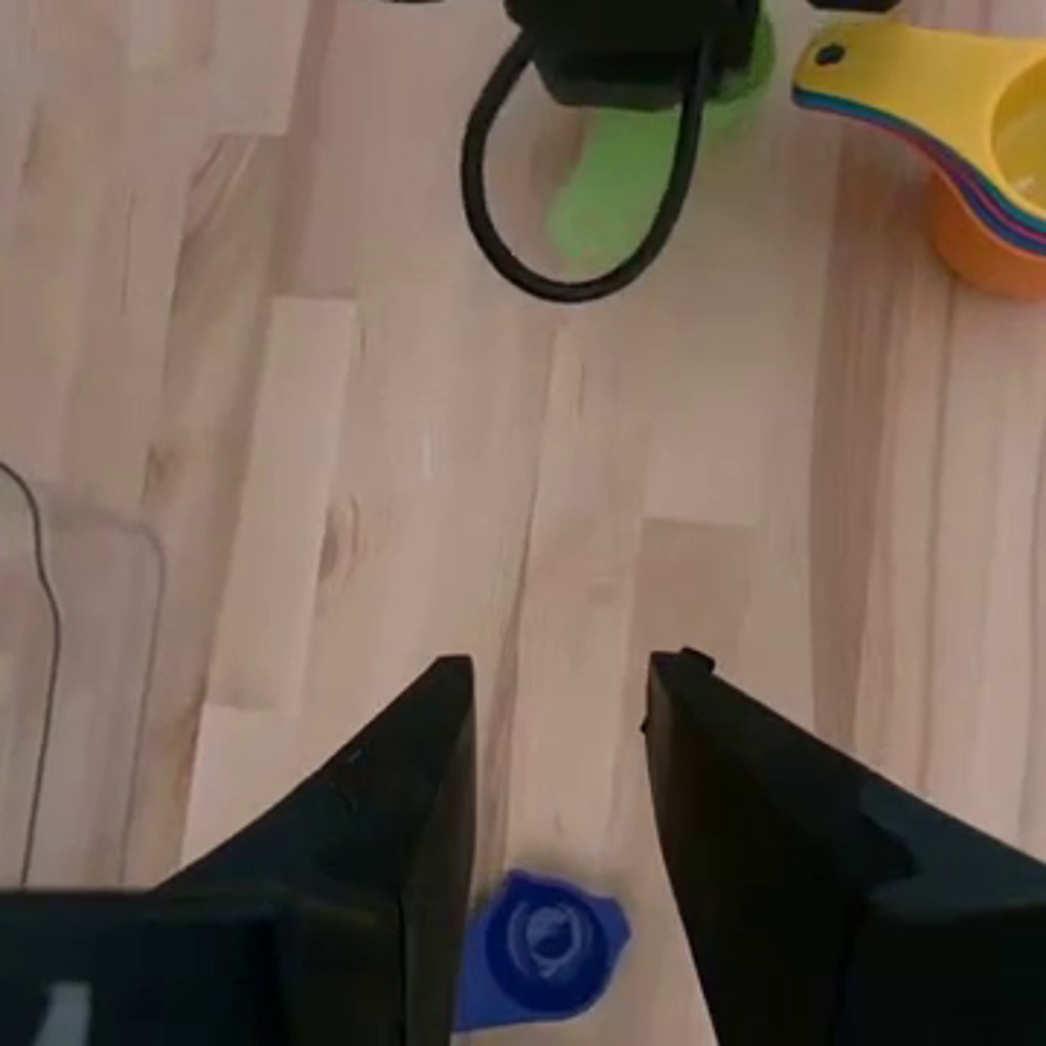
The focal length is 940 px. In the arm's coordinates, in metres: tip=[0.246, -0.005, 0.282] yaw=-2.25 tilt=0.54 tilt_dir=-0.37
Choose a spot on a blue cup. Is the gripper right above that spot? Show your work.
Blue cup: at (536, 954)
Going straight down, the gripper lands at: (633, 681)
Offset right in the picture ≈ -0.041 m
Offset up in the picture ≈ -0.107 m
Picture right, in the arm's axes = (cos(yaw), sin(yaw)) = (cos(-2.25), sin(-2.25)) = (-0.628, -0.778)
Picture up, in the arm's axes = (-sin(yaw), cos(yaw)) = (0.778, -0.628)
Move = offset right · picture right + offset up · picture up = -0.041 · (-0.628, -0.778) + (-0.107) · (0.778, -0.628) = (-0.057, 0.099) m
Goal = tip + move = (0.246, -0.005) + (-0.057, 0.099) = (0.189, 0.094) m
Distance to move = √((-0.057)² + 0.099²) = 0.114 m
Lined up (within 0.02 m)? 0.114 ≥ 0.02, so no
